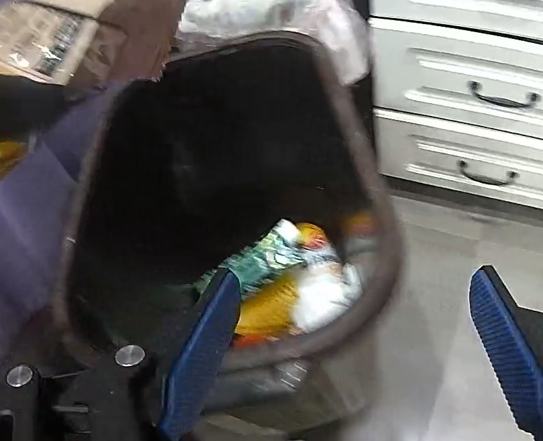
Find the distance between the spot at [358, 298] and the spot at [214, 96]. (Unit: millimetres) 284 millimetres
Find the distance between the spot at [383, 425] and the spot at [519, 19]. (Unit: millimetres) 660 millimetres
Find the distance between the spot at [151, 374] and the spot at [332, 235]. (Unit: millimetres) 452 millimetres
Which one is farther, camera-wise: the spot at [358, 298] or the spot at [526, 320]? the spot at [358, 298]
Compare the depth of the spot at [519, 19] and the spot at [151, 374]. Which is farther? the spot at [519, 19]
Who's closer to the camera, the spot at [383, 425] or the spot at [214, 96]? the spot at [214, 96]
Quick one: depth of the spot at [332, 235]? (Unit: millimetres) 520 millimetres
